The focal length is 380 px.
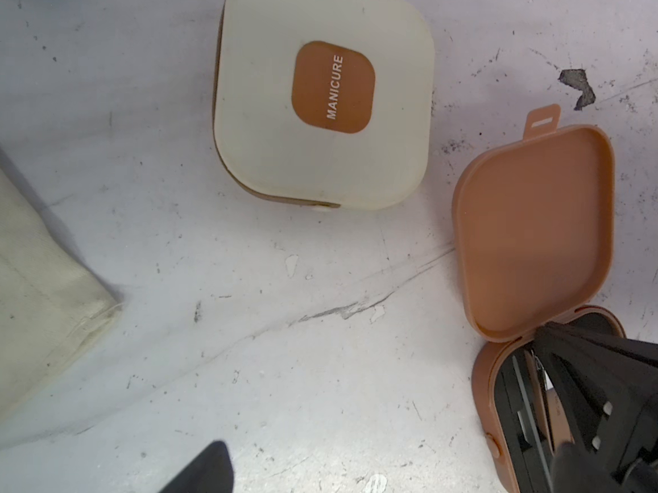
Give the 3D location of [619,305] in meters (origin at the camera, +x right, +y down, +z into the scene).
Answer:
(0.210, 0.040, 0.245)

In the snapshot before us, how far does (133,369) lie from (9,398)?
0.047 meters

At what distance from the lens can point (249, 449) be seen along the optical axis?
21.4 centimetres

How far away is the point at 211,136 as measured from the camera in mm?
215

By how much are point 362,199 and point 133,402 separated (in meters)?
0.146

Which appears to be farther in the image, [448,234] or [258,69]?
[448,234]

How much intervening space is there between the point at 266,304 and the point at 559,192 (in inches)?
6.94

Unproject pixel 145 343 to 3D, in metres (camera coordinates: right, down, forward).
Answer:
(-0.087, 0.045, 0.210)

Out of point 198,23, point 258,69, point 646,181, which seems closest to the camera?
point 258,69

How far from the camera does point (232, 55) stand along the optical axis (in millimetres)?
189

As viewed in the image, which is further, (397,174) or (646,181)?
(646,181)

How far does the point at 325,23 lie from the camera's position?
0.196 m

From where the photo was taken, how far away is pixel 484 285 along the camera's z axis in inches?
8.19

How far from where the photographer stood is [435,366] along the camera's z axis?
0.742 feet

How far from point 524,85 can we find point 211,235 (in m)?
0.214

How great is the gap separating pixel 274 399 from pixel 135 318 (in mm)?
79

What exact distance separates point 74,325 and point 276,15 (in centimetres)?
16.5

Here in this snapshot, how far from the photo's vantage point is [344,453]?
0.219 m

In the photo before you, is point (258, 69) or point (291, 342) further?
point (291, 342)

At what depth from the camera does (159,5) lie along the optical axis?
21.4cm

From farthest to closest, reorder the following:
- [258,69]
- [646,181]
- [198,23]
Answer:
[646,181] > [198,23] > [258,69]

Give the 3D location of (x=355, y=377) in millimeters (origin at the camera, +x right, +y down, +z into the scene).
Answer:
(16, 70, 221)

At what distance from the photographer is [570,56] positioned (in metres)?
0.243
